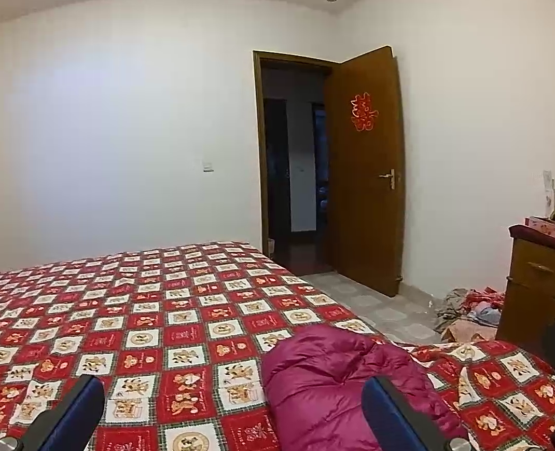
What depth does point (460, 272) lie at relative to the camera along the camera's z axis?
206.3cm

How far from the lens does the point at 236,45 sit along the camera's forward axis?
2.358 m

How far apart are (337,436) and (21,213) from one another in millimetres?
2477

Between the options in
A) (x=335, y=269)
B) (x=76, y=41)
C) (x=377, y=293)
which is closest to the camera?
(x=76, y=41)

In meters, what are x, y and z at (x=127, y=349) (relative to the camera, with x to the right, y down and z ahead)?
(-0.299, 0.242, 0.553)

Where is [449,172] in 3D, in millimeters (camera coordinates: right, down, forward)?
(1282, -441, 2126)

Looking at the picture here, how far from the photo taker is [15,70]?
1611mm

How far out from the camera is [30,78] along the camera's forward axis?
1687mm

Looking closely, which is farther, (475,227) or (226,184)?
(226,184)

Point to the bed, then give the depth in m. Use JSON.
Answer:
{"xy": [146, 323], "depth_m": 0.679}

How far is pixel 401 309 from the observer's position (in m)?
2.358

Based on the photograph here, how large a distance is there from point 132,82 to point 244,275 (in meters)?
1.860

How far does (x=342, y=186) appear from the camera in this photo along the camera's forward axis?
3.253 metres

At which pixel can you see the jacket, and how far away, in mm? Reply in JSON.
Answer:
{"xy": [332, 416], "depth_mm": 316}

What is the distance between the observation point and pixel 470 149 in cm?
192.2

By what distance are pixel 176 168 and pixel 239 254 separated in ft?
4.001

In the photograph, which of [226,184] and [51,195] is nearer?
[51,195]

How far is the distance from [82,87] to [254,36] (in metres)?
1.437

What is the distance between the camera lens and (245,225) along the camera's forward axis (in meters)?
2.592
